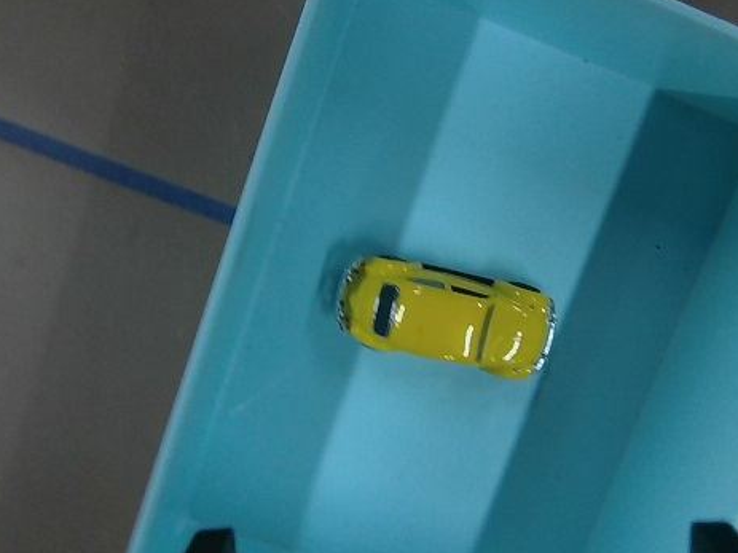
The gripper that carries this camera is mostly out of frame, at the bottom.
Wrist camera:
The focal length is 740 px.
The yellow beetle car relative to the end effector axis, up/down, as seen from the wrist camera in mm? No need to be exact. 23 mm up
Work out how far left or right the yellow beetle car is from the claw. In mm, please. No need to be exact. 6 mm to the left
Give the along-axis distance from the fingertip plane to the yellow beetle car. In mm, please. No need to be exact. ~199 mm
